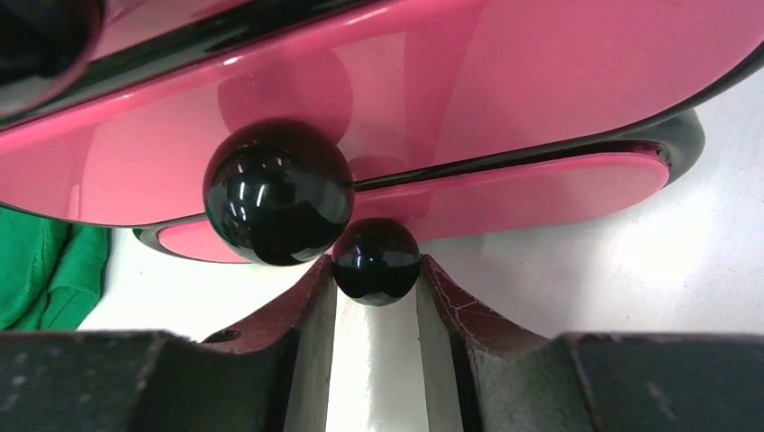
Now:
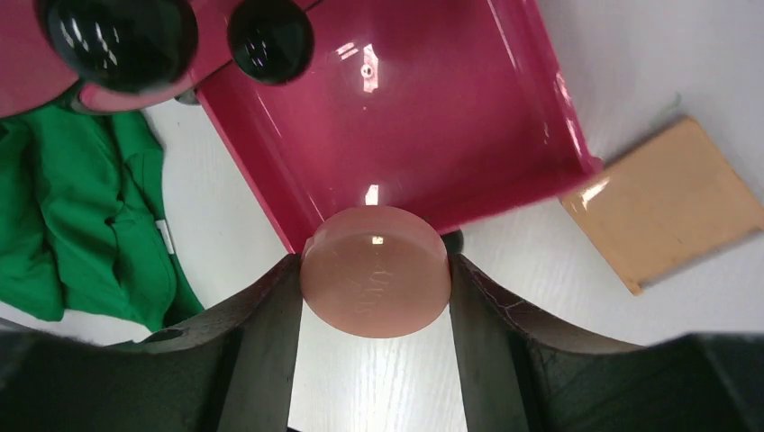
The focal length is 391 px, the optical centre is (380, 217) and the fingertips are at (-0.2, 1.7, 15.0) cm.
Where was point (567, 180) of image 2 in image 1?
out of view
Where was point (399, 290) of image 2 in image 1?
out of view
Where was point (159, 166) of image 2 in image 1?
[83, 312]
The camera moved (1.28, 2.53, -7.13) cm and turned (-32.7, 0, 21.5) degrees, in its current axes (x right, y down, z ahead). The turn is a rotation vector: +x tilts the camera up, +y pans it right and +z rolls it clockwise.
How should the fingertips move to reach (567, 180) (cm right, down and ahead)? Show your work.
Match in image 1: out of view, so can't triangulate
Depth ≈ 17.9 cm
Right of the camera = (x − centre x) × depth ÷ focal length = (567 − 380) × 17.9 ÷ 391 = 8.6 cm
Down from the camera = (y − centre y) × depth ÷ focal length = (180 − 217) × 17.9 ÷ 391 = -1.7 cm
Offset = (right, down, depth) − fingertips = (8.6, -1.7, 17.9) − (-0.2, 1.7, 15.0) = (8.8, -3.4, 2.9) cm
Between the fingers? no
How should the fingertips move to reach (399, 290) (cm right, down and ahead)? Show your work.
Match in image 1: out of view, so can't triangulate
Depth ≈ 13.7 cm
Right of the camera = (x − centre x) × depth ÷ focal length = (399 − 380) × 13.7 ÷ 391 = 0.7 cm
Down from the camera = (y − centre y) × depth ÷ focal length = (290 − 217) × 13.7 ÷ 391 = 2.6 cm
Offset = (right, down, depth) − fingertips = (0.7, 2.6, 13.7) − (-0.2, 1.7, 15.0) = (0.9, 0.9, -1.3) cm
Between the fingers? yes
